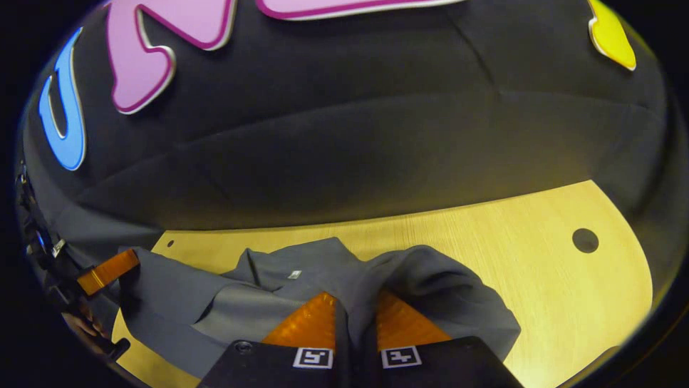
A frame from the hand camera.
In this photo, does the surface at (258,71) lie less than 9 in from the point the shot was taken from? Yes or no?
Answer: yes
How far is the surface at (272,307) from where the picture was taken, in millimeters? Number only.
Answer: 144
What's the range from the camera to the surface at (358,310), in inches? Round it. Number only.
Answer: 5
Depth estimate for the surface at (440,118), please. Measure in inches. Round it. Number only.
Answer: 8
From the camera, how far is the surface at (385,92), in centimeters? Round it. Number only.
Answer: 17
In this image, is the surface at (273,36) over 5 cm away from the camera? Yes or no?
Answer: yes
